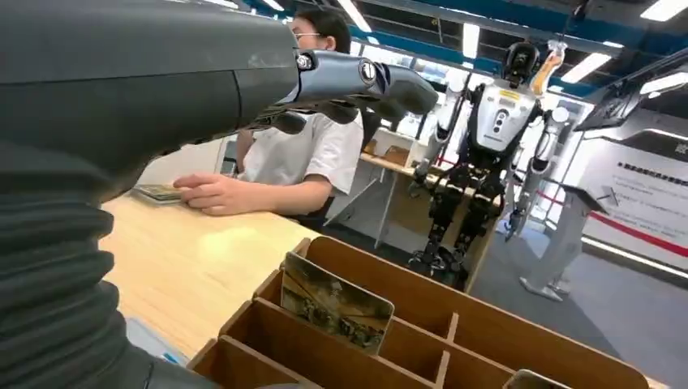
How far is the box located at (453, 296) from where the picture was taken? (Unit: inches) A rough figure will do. Estimated at 8 in.
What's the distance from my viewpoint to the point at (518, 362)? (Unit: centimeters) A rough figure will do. Depth: 19 cm.
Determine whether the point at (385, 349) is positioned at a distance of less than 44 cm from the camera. yes
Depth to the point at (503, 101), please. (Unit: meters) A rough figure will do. 1.85 m.
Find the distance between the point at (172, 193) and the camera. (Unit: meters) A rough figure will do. Roughly 0.55 m from the viewpoint.
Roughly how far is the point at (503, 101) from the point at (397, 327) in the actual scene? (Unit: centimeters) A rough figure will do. Roughly 195 cm in a straight line.
